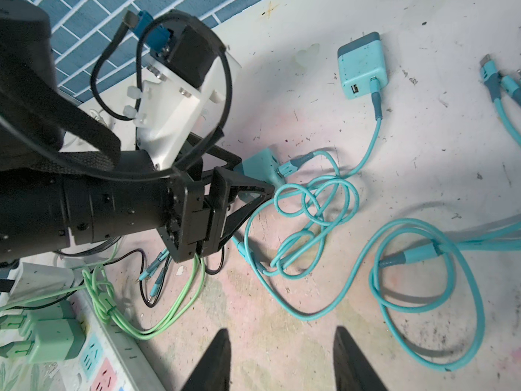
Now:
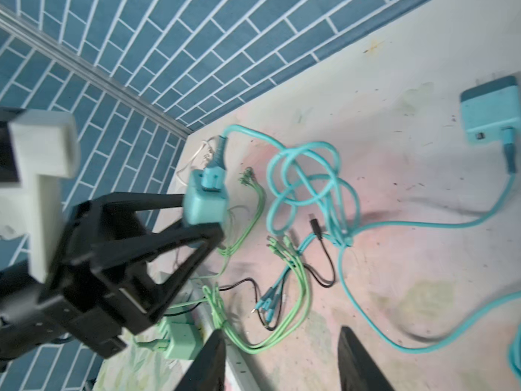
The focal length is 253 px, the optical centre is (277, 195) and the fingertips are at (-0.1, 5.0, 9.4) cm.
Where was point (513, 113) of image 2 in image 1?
[377, 64]
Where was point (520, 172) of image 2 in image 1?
[384, 120]
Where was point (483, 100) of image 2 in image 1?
[355, 54]
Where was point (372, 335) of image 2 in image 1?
[262, 289]
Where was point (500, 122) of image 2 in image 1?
[368, 73]
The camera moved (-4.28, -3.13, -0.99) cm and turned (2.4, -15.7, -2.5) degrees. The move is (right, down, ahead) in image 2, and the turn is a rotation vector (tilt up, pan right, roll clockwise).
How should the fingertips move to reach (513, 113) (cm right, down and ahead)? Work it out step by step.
In image 1: (377, 64)
Lens distortion: small, but non-square pixels can throw off triangulation
Estimated depth ≈ 20.9 cm
Right of the camera ≈ 19.6 cm
Down from the camera ≈ -6.4 cm
From the fingertips = (right, down, depth) − fingertips = (19.6, -6.4, 20.9) − (-0.1, 5.0, 9.4) = (19.7, -11.4, 11.5) cm
Between the fingers? no
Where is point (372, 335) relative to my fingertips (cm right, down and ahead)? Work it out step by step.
In image 1: (262, 289)
Lens distortion: small
Corrected for the turn = (262, 289) rotated by (-2.4, 15.7, 2.5) degrees = (328, 304)
Parallax in x = 328 − 372 = -44 px
Pixels from centre = 328 − 277 = 51 px
Depth = (focal length × move right − pixels from centre × move ahead) / parallax = (253 × (-4.28) − 51 × (-0.99)) / (-44) = (-1082.84 − (-50.49)) / (-44) = -1032.35 / (-44) = 23.5 cm
Right of the camera ≈ 8.7 cm
Down from the camera ≈ 12.2 cm
From the fingertips = (right, down, depth) − fingertips = (8.7, 12.2, 23.5) − (-0.1, 5.0, 9.4) = (8.8, 7.2, 14.1) cm
Between the fingers? no
